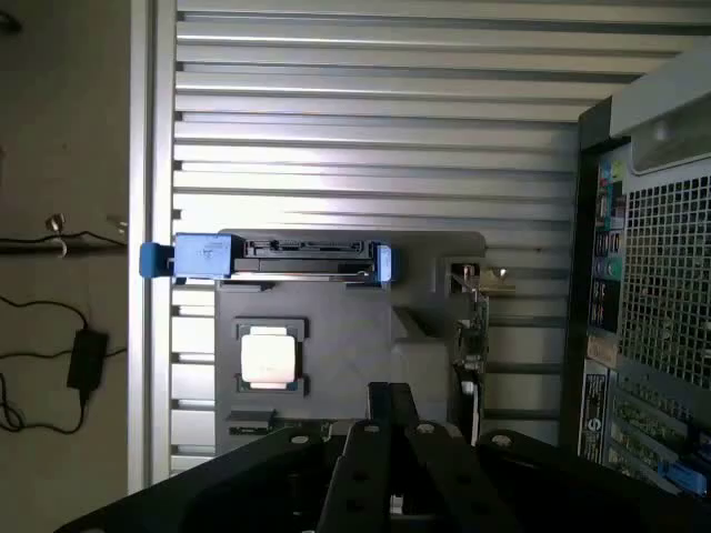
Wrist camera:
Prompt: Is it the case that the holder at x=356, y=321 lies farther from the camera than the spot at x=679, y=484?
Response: yes

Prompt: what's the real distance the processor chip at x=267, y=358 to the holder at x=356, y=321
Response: 8 cm

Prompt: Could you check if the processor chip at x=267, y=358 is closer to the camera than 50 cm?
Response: yes

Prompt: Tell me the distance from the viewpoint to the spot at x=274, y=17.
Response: 35 cm

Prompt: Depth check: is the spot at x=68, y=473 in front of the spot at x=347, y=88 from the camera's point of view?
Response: no

